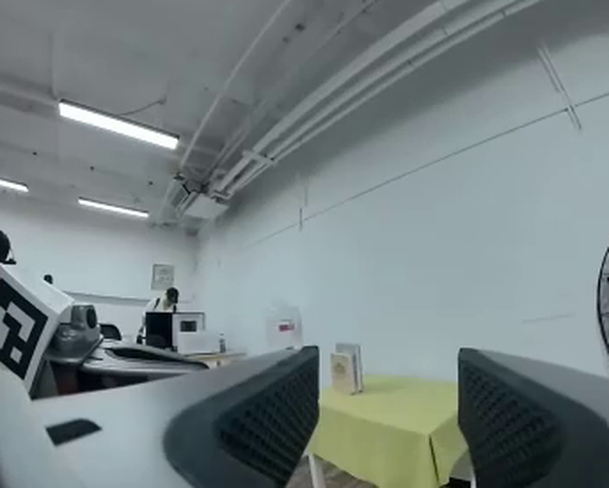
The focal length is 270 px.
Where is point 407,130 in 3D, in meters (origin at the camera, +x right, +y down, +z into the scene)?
(0.758, -0.882, 1.835)

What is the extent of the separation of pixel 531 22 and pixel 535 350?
82.39 inches

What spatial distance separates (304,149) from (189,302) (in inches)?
199.85

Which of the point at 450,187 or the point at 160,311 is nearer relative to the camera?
the point at 450,187

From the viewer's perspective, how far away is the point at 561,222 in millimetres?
909

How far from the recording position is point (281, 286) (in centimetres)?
309.7

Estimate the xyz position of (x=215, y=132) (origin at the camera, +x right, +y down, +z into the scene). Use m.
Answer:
(-1.326, -1.563, 3.749)

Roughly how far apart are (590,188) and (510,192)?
429 millimetres

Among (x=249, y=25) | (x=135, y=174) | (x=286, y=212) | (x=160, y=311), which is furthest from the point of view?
(x=135, y=174)

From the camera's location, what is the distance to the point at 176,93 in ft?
9.900

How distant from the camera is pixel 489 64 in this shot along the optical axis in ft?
4.211

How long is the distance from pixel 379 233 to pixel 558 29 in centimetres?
192.0

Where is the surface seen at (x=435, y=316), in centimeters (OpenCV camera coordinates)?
(78.1, 46.4, 147.7)

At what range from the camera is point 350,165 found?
7.696ft

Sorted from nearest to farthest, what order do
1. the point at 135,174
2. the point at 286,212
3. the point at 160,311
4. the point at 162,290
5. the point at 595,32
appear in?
the point at 595,32, the point at 286,212, the point at 160,311, the point at 135,174, the point at 162,290

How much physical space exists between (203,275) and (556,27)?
6.759 metres

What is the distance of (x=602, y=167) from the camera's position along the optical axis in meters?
0.732

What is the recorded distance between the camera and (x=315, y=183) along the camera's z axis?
2.789 m

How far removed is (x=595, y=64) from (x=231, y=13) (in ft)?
9.535

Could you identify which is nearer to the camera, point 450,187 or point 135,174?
point 450,187

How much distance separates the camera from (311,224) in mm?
2733

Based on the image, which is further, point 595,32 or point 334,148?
point 334,148

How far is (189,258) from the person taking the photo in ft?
22.041
